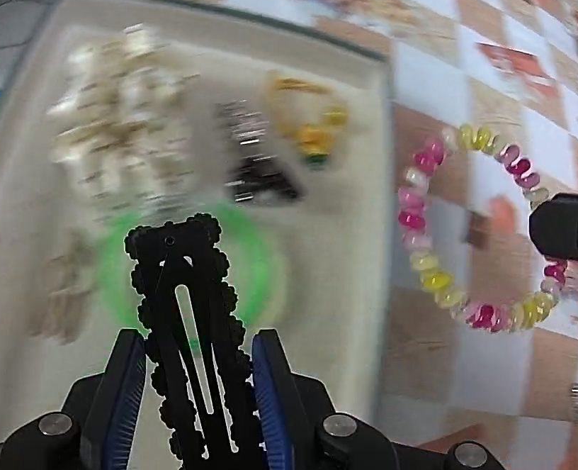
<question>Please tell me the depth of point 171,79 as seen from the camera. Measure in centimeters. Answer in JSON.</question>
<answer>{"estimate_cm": 19.6}</answer>
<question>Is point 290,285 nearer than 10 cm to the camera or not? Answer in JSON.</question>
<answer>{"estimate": false}</answer>
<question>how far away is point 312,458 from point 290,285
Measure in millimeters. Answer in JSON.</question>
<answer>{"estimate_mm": 150}</answer>
